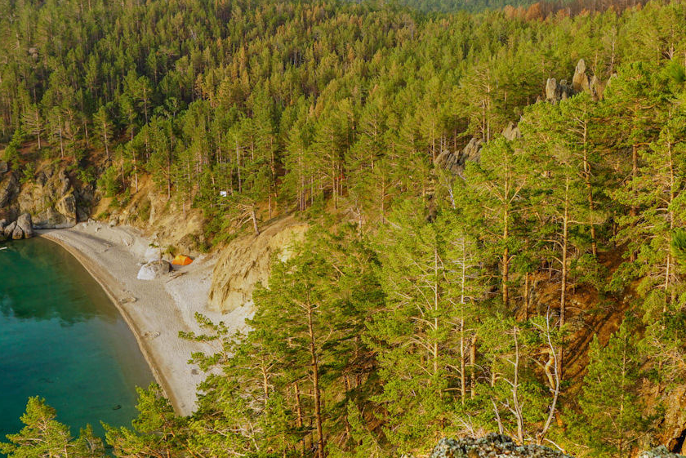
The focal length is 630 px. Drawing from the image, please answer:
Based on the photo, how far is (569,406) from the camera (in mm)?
20194

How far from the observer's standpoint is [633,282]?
25.4 metres

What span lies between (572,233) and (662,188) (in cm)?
612

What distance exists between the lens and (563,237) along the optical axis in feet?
77.0

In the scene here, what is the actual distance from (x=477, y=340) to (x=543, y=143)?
863 centimetres

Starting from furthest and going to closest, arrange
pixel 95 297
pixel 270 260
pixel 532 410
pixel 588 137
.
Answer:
1. pixel 95 297
2. pixel 270 260
3. pixel 588 137
4. pixel 532 410

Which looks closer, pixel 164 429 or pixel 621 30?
pixel 164 429

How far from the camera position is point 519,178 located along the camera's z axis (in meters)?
23.4

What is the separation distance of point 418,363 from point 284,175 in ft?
150

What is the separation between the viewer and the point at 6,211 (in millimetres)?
78732

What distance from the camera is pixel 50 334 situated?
53.1 metres

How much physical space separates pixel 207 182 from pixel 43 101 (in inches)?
1124

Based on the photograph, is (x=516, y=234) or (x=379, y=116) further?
(x=379, y=116)

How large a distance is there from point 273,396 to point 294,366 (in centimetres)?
159

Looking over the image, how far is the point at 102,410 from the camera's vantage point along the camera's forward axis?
42230 millimetres

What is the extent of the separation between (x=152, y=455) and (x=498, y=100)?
3604cm

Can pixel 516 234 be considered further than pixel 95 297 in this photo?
No

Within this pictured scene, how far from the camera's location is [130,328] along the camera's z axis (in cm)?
5224

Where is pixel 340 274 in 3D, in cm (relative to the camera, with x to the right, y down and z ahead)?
(14, 192, 2701)

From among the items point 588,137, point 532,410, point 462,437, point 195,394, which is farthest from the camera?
point 195,394

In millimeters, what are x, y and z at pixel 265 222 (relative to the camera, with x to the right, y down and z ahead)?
(-6569, -588, 62314)

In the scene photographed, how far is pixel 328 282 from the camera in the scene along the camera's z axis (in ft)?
84.9

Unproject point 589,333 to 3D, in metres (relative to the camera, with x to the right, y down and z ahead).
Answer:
(10.63, 4.53, 25.56)
